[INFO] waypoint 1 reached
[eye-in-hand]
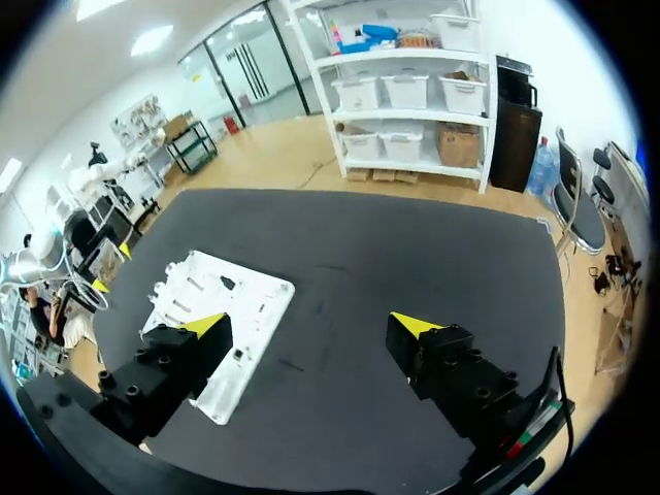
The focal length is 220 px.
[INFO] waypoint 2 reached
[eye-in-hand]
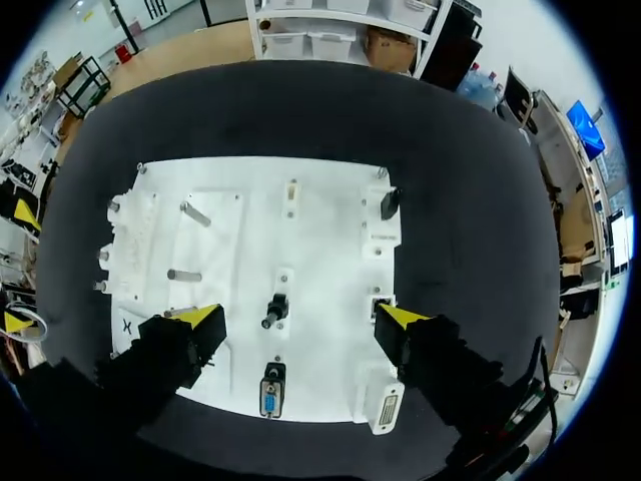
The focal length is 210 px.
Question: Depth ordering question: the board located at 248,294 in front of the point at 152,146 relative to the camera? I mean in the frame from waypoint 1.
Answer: yes

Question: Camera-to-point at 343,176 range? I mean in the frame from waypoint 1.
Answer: Somewhere near 5.4 ft.

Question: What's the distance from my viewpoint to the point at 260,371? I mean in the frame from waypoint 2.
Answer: 0.5 ft.

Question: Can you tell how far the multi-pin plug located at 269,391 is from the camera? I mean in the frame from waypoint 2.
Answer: Maybe 0.4 ft.

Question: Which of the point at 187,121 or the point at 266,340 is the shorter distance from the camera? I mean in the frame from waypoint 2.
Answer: The point at 266,340 is in front.

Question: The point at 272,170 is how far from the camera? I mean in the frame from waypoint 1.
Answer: Close to 6.5 ft.

